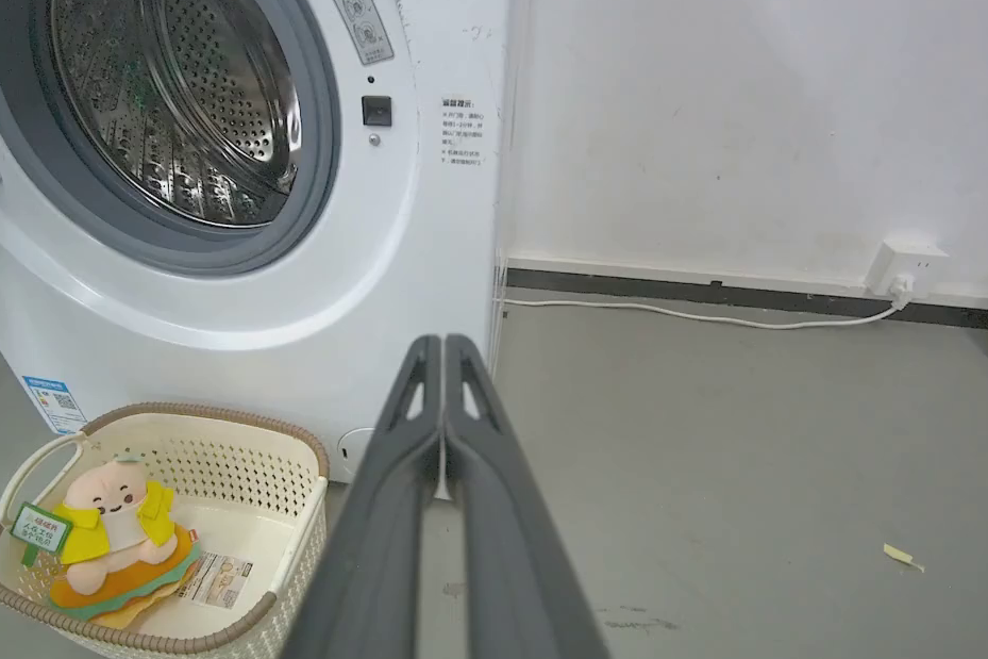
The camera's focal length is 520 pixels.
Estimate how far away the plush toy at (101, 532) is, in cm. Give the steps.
Actual span ≈ 14.6 cm
Edge pixels: (69, 487), (152, 603)
Apparent span = sqrt((152 - 69)^2 + (603 - 487)^2) = 143 px
Distance = focal length * actual span / apparent span = 520 * 14.6 / 143 = 53.1 cm
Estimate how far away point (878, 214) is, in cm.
83.4
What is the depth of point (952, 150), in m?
0.760
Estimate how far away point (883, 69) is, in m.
0.721
